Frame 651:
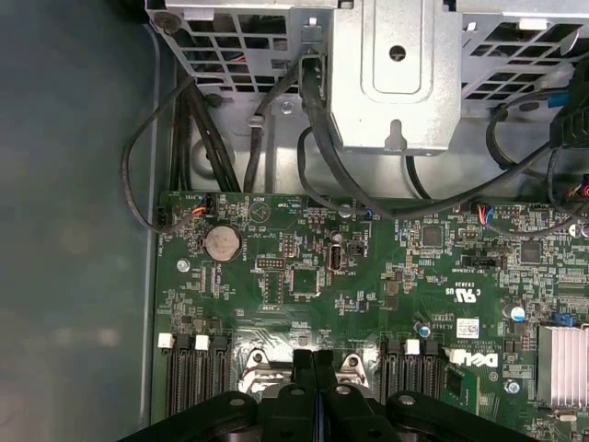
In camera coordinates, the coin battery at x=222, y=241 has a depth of 0.210m.
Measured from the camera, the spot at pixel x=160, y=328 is 0.215m away.
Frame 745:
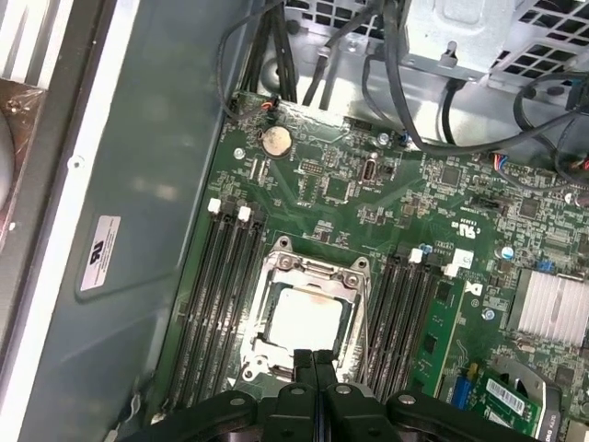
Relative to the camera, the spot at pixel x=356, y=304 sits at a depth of 0.248m.
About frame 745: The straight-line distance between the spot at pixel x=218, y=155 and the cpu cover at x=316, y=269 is 0.105m.
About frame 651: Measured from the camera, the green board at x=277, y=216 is 0.216m away.
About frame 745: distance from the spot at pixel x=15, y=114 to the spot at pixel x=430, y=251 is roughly 0.319m
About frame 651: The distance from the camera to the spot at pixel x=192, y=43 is 0.168m.
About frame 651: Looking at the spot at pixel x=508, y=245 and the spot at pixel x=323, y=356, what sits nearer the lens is the spot at pixel x=323, y=356.
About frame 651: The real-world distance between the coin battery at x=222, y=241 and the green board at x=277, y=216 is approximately 0.035m.
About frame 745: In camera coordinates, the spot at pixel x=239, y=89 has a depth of 0.267m.
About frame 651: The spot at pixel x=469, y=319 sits 0.212m from the camera.
